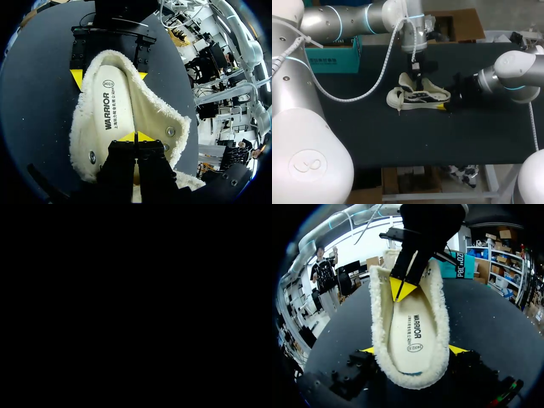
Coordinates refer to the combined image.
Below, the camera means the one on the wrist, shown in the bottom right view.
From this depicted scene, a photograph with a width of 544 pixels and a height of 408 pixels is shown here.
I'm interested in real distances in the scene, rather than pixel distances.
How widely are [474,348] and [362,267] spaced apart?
344.1 cm

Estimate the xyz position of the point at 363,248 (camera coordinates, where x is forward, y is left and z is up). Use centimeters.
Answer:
(216.9, 177.0, 224.4)

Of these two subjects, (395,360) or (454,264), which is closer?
(395,360)

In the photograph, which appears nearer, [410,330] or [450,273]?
[410,330]

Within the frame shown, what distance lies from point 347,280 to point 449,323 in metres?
2.63

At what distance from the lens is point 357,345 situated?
12.2cm

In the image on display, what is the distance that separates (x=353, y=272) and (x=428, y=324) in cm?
346.4

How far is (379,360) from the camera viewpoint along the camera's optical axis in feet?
0.20

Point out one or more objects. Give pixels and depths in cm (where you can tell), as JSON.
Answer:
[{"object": "teal shoebox", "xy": [460, 262]}, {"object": "printed cream insole", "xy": [412, 332], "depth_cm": 11.0}]

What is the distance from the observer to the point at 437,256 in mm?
115

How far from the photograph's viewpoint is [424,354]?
8.2cm

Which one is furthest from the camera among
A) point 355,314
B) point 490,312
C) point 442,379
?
point 355,314

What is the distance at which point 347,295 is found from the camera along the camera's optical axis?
1.97 meters

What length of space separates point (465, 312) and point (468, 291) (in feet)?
0.52

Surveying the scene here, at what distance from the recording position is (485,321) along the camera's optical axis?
0.458ft

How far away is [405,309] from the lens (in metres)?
0.14

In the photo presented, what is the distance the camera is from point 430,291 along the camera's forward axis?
100mm

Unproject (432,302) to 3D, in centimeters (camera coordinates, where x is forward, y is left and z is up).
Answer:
(9.4, -2.0, 1.1)
